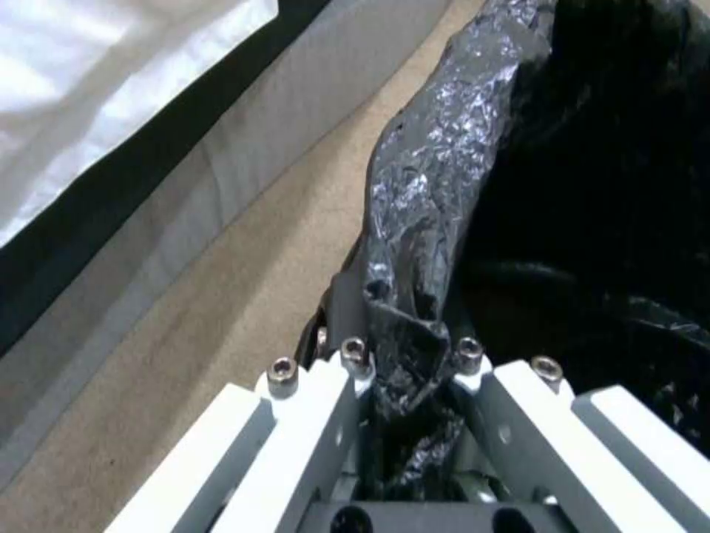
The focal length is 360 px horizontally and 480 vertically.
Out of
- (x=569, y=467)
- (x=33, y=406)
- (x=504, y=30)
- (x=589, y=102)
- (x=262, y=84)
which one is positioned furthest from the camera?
(x=262, y=84)

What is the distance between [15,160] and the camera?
213 millimetres

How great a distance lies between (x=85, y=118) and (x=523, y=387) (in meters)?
0.296

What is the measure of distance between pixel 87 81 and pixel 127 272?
27.4cm

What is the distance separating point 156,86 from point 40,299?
0.538ft

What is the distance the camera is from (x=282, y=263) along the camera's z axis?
0.570 metres

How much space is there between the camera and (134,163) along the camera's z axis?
328 millimetres

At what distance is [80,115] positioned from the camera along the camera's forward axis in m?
0.242

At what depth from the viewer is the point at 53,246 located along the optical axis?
28.7 cm

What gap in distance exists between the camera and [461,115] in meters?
0.120

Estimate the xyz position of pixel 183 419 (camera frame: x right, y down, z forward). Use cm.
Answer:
(-21.8, 14.7, 45.3)

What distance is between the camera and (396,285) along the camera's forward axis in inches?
4.08

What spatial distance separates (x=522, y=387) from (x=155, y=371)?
1.678 ft

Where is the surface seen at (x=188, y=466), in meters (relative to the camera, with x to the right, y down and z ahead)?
(-0.031, 0.028, 0.067)

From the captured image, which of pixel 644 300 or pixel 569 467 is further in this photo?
pixel 644 300

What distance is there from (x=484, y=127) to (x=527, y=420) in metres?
0.074

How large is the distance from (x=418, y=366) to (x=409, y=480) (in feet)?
0.073

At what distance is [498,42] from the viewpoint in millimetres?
130

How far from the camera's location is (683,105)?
0.149 m

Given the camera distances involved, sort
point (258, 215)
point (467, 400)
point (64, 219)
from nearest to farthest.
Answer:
point (467, 400)
point (64, 219)
point (258, 215)

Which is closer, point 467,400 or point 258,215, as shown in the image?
point 467,400

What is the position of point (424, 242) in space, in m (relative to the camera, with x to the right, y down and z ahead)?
(0.020, -0.005, 0.106)

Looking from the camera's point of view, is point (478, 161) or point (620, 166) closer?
point (478, 161)
